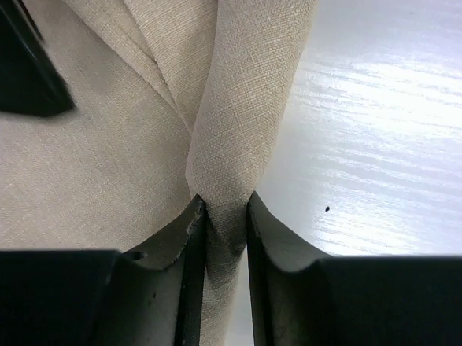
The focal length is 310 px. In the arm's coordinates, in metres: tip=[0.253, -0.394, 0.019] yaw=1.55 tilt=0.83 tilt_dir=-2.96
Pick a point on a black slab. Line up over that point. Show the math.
Black slab: pixel (12, 55)
Where the gripper would land: (225, 197)
Gap right in the picture ≈ -0.052 m
Gap up in the picture ≈ 0.054 m
Picture right, in the arm's axes = (cos(yaw), sin(yaw)) = (cos(1.55), sin(1.55)) = (0.021, 1.000)
Picture up, in the arm's axes = (-sin(yaw), cos(yaw)) = (-1.000, 0.021)
Move = gap right · picture right + gap up · picture up = -0.052 · (0.021, 1.000) + 0.054 · (-1.000, 0.021) = (-0.055, -0.051) m
Goal = tip + move = (0.253, -0.394) + (-0.055, -0.051) = (0.198, -0.445) m
Length of the move = √((-0.055)² + (-0.051)²) = 0.075 m
Already lined up (within 0.02 m)? 0.075 ≥ 0.02, so no
